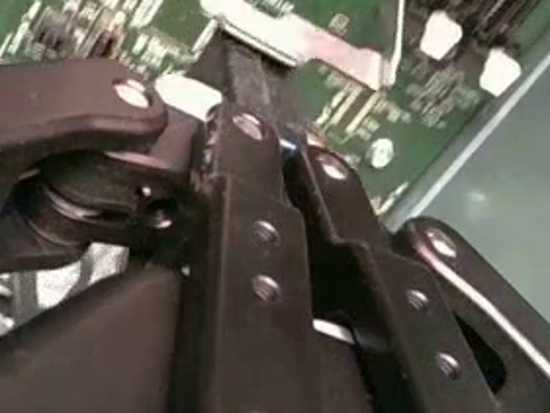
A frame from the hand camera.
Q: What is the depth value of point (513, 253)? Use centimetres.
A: 20.4cm
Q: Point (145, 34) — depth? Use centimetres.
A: 20.4cm
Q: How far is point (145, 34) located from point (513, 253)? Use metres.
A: 0.110m
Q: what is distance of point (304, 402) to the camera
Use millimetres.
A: 72mm
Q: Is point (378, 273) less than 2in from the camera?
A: no
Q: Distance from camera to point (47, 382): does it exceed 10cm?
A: no
